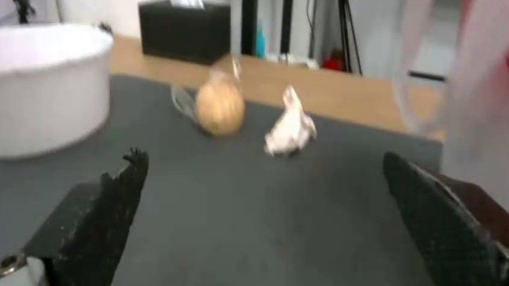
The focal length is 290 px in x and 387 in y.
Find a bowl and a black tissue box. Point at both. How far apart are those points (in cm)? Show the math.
Bowl: at (29, 90), depth ≈ 34.9 cm
Black tissue box: at (185, 29), depth ≈ 70.3 cm
Gap in the image plane ≈ 20.5 cm
Depth gap = 70.3 − 34.9 = 35.4 cm
Total distance = √(gap in the image plane² + depth gap²) = √(20.5² + 35.4²) = 40.9 cm
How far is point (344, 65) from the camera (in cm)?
268.0
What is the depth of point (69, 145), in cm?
42.1
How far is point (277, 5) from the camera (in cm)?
146.8
